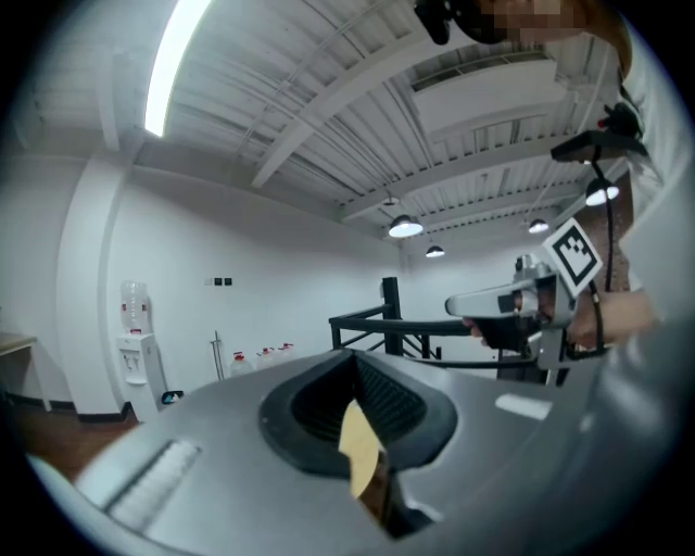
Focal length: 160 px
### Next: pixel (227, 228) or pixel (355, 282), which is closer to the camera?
pixel (227, 228)

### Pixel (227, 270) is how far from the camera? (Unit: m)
~1.64 m

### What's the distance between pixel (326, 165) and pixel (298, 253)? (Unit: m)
~1.36 m

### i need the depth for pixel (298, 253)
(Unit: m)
~2.45 m

